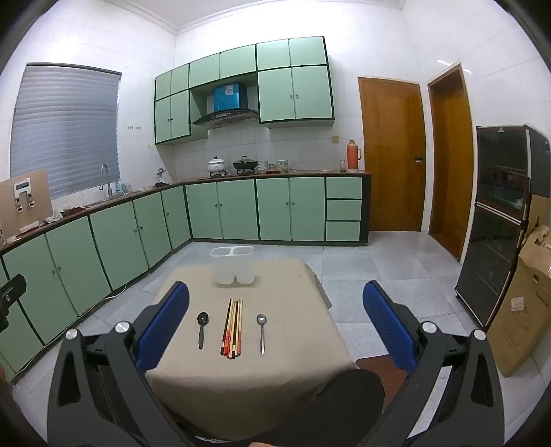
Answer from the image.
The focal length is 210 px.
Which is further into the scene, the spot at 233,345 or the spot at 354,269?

the spot at 354,269

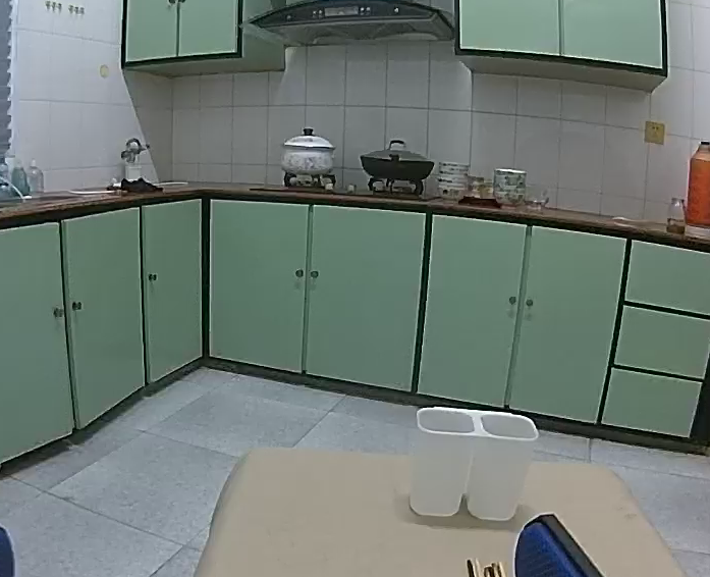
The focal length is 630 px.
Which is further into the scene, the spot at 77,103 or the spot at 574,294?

the spot at 77,103

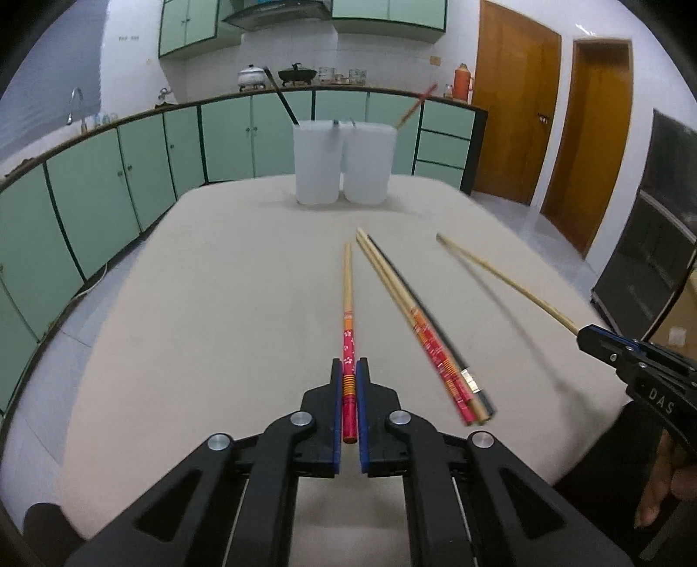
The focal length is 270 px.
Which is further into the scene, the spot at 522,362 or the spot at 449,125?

the spot at 449,125

